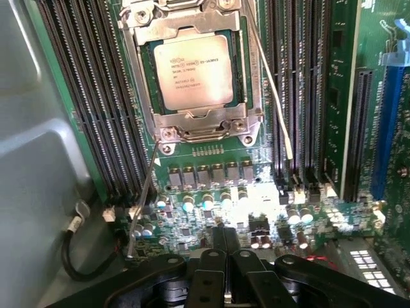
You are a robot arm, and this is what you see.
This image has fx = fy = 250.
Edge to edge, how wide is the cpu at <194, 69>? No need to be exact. Approximately 44 millimeters.
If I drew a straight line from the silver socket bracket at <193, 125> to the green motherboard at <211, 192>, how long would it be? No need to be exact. Approximately 57 millimeters.
